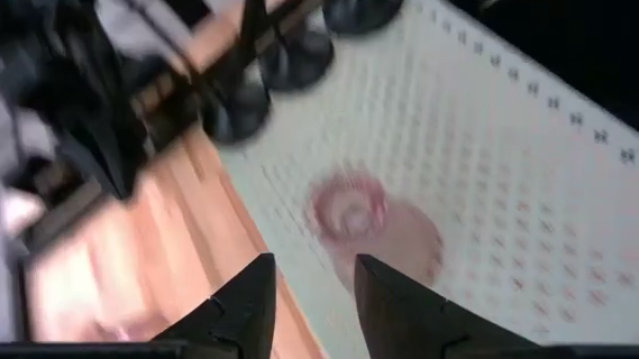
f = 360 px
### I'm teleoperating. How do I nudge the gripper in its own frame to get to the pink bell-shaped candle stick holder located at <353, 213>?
Right 6.7 cm / down 9.0 cm / forward 27.8 cm

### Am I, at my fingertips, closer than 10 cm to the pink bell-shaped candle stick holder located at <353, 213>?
No

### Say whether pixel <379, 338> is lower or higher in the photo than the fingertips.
Lower

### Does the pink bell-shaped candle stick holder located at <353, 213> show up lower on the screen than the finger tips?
No

